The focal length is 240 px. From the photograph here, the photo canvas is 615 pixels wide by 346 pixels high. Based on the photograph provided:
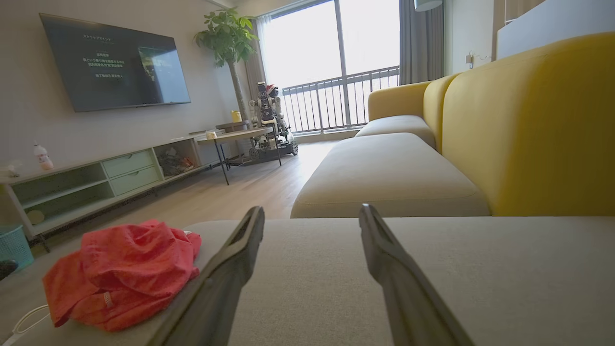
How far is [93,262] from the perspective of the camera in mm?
317

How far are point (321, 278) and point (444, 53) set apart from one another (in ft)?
12.244

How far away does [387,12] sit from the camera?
3.299m

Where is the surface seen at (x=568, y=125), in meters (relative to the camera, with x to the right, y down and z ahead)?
(0.535, -0.139, 0.463)

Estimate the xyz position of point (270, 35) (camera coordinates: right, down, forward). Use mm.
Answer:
(-632, -2616, 3904)

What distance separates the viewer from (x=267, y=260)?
15.63 inches

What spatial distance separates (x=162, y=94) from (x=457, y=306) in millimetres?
3162

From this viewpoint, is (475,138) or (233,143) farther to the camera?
(233,143)

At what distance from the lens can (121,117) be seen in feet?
7.400

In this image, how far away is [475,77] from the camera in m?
0.880

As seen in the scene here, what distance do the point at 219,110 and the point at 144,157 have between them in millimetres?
1623

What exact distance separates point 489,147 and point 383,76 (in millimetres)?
3428

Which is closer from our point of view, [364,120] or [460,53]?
[460,53]

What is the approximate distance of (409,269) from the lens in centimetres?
7.5

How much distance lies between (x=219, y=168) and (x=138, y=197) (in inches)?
41.49

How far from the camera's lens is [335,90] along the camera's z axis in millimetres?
3938

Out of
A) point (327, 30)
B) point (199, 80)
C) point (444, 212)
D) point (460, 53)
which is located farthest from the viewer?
point (327, 30)

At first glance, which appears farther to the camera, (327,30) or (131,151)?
(327,30)

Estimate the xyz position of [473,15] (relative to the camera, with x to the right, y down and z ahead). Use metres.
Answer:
(1.299, -1.396, 1.800)

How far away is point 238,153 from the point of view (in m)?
3.620

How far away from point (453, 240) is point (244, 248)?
1.264 feet

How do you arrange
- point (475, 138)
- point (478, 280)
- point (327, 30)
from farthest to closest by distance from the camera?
point (327, 30), point (475, 138), point (478, 280)

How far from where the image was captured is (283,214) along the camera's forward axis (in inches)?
59.85
